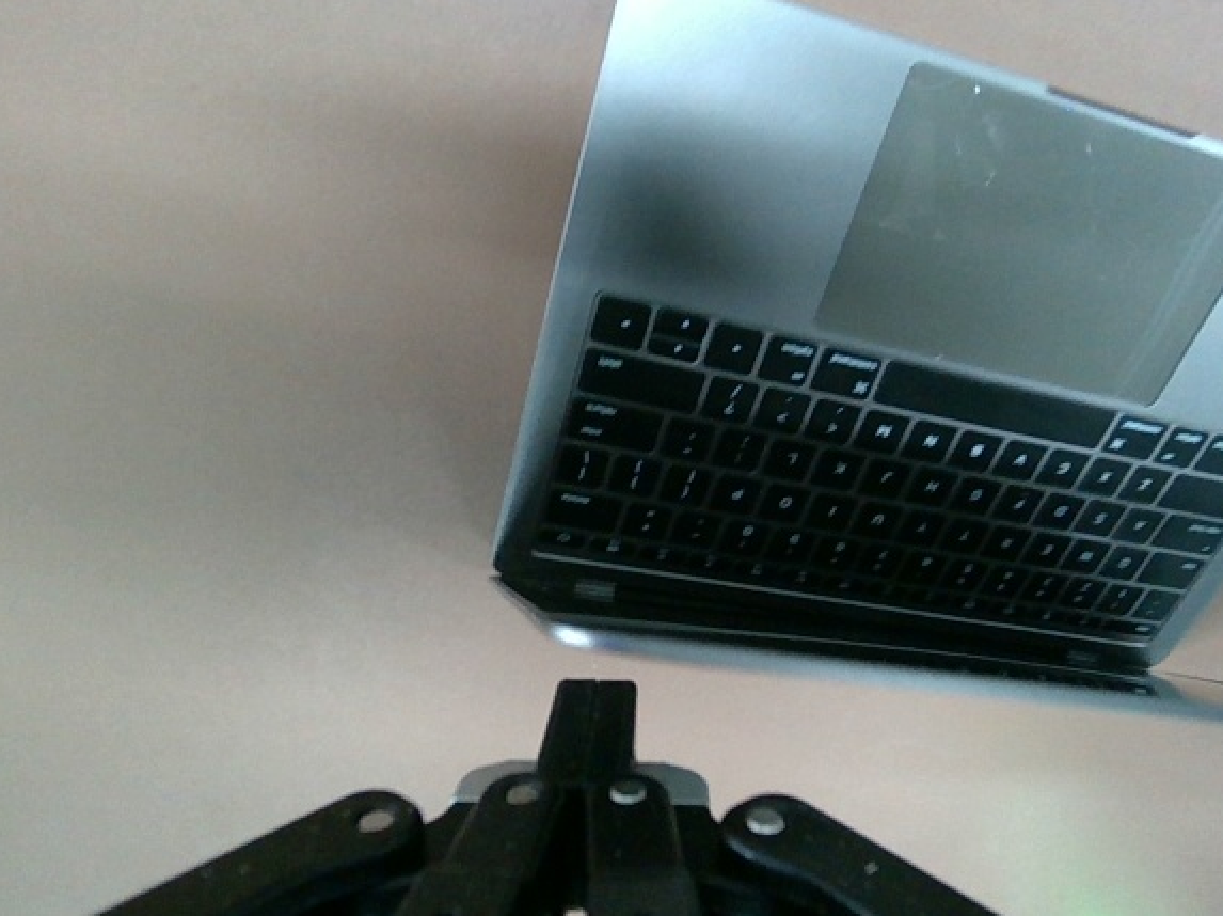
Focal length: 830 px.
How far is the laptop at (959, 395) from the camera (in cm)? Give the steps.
Physical size: about 21.6 cm
Edges: (898, 673), (1029, 79)
Apparent size = sqrt((1029 - 898)^2 + (673 - 79)^2) = 608 px
Distance = focal length * physical size / apparent size = 830 * 21.6 / 608 = 29.5 cm
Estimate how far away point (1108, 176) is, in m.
0.25
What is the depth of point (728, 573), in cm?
31.8
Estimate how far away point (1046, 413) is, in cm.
29.5
